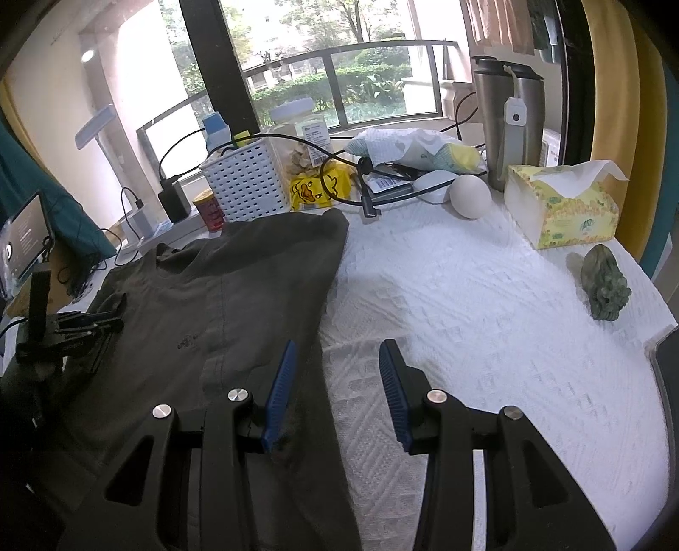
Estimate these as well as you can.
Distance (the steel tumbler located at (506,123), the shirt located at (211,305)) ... 35.6 centimetres.
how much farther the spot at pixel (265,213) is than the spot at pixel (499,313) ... 18.2 centimetres.
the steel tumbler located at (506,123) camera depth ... 18.6 centimetres.
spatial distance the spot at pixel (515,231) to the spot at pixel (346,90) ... 181.2 centimetres.
